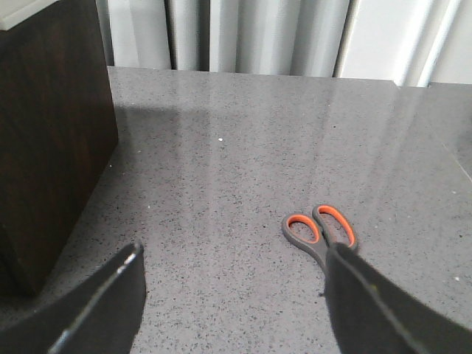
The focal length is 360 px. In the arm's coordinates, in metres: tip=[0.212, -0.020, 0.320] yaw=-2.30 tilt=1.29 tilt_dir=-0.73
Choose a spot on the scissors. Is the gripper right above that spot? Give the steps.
Scissors: at (317, 246)
Where the gripper would land: below the picture
Error right in the picture ≈ 0.084 m
Error up in the picture ≈ 0.177 m
Picture right, in the arm's axes = (cos(yaw), sin(yaw)) = (cos(-2.30), sin(-2.30)) = (-0.666, -0.746)
Picture up, in the arm's axes = (-sin(yaw), cos(yaw)) = (0.746, -0.666)
Move = error right × picture right + error up × picture up = 0.084 × (-0.666, -0.746) + 0.177 × (0.746, -0.666) = (0.076, -0.181) m
Goal = tip + move = (0.212, -0.020) + (0.076, -0.181) = (0.288, -0.201) m
Distance to move = √(0.076² + (-0.181)²) = 0.196 m
Lined up (within 0.02 m)? 0.196 ≥ 0.02, so no
